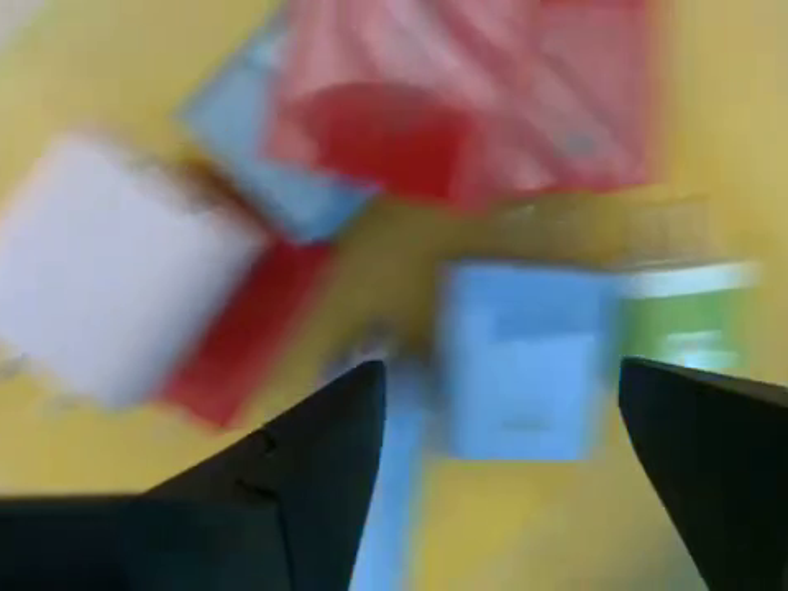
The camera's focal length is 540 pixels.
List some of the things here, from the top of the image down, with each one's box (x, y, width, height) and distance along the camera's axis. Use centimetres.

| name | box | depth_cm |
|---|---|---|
| red plastic package | [268, 0, 382, 208] | 10.1 |
| light blue box | [182, 16, 194, 227] | 11.8 |
| red plastic package | [159, 163, 176, 265] | 13.5 |
| green and white box | [622, 261, 136, 112] | 14.0 |
| light blue box | [440, 263, 177, 198] | 14.2 |

